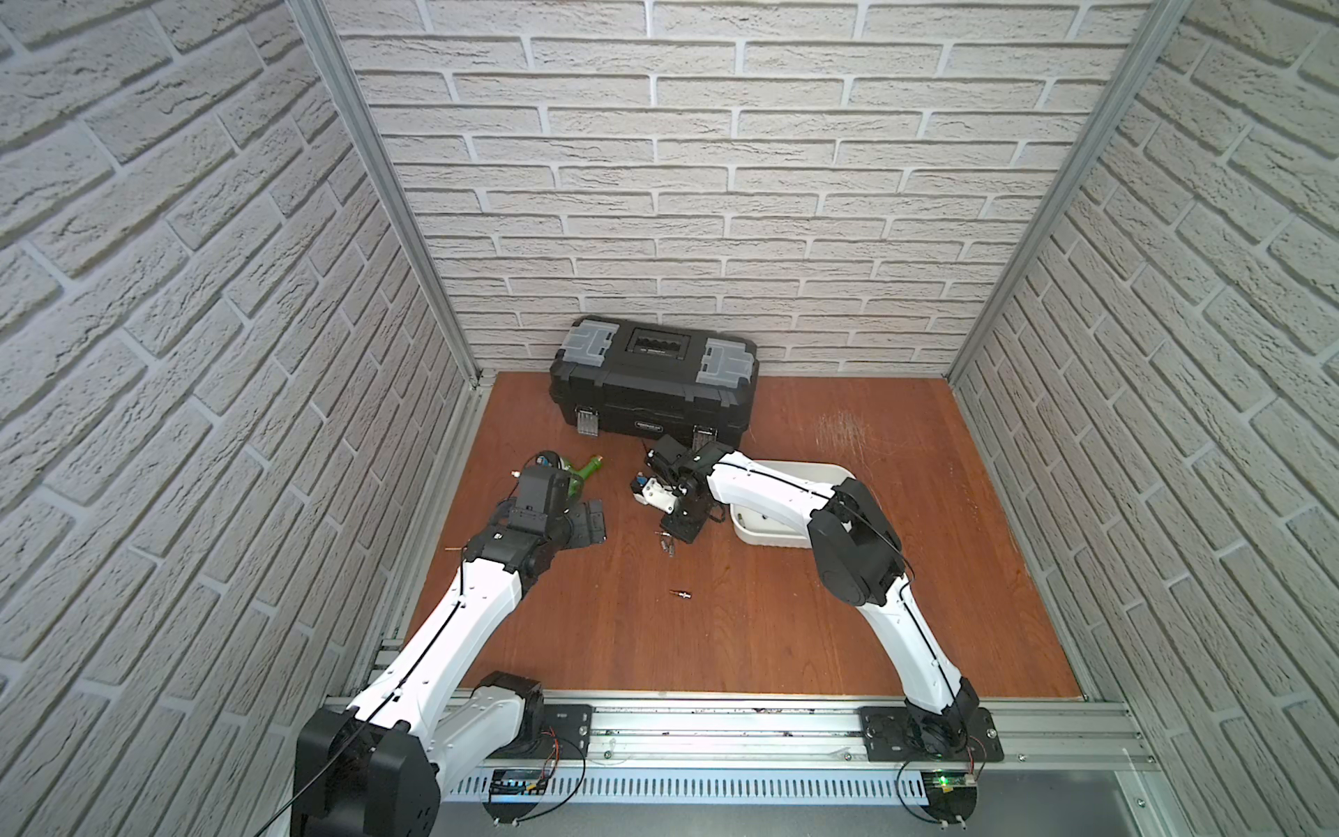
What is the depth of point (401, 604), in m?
0.91
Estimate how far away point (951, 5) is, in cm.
70.9
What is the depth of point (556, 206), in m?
0.94
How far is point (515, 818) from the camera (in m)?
0.69
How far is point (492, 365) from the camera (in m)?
1.25
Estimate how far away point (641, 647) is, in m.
0.83
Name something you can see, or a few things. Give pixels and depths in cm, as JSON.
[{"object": "black plastic toolbox", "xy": [630, 378], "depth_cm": 98.5}]
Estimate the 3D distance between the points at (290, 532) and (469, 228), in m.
0.61
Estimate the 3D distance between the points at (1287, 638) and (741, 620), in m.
0.66
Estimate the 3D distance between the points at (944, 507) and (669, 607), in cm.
57.8
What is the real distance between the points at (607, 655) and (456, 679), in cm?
39.2
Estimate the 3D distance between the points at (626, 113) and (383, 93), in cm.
38.1
